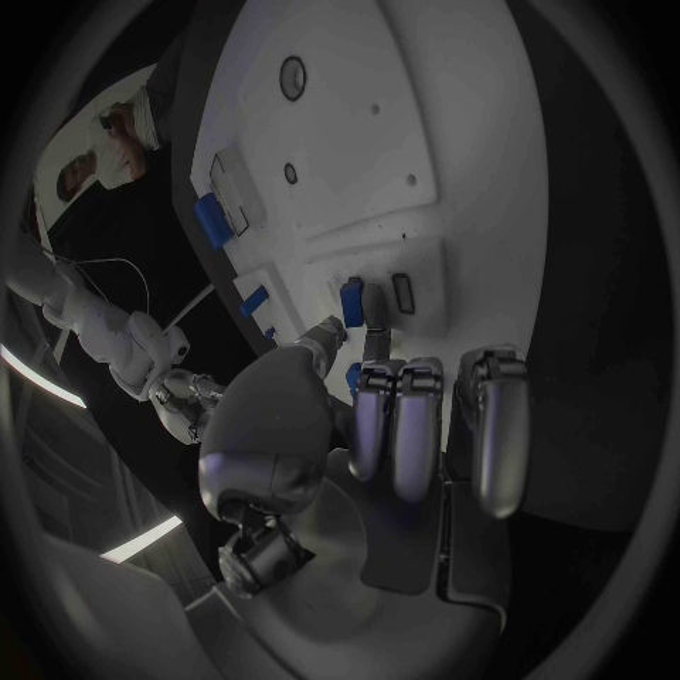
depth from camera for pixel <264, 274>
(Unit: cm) 20.7 cm
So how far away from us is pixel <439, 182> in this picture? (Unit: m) 0.074 m
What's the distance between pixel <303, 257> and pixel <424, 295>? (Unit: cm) 11.1 cm
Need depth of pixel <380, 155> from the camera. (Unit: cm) 7.5 cm
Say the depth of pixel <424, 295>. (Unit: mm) 106 mm
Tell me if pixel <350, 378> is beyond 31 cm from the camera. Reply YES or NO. NO
